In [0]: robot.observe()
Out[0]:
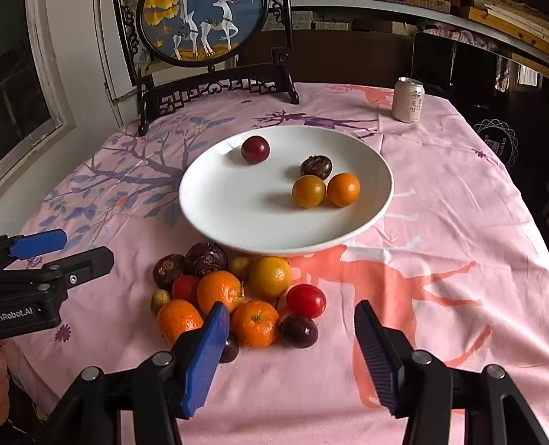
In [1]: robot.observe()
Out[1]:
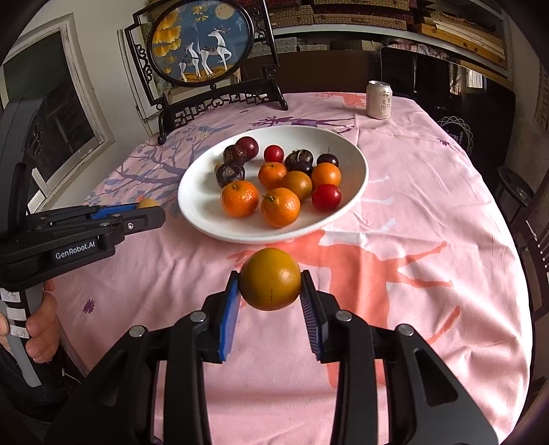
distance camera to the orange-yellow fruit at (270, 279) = 0.105 m.
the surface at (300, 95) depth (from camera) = 0.612 m.
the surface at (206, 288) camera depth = 0.201 m.
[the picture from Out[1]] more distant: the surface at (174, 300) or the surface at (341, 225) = The surface at (341, 225).
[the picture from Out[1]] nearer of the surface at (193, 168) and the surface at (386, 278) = The surface at (386, 278).
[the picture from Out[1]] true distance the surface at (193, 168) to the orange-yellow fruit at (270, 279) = 0.260 m.
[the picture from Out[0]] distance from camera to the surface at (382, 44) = 0.928 m.
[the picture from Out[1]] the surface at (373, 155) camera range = 0.305 m.
